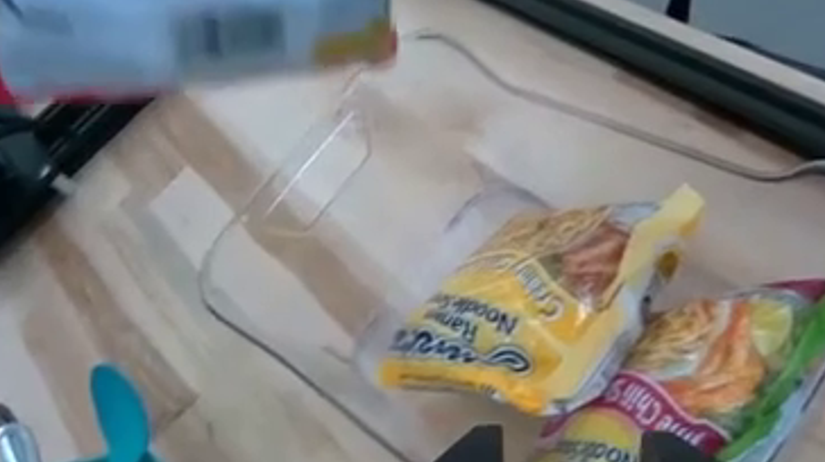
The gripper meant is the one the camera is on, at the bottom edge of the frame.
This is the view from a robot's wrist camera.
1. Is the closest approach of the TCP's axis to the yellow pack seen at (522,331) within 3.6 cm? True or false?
false
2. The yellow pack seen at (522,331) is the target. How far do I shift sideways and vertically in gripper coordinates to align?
left 0.4 cm, then down 4.6 cm
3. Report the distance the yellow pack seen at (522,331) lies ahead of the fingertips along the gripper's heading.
17.7 cm
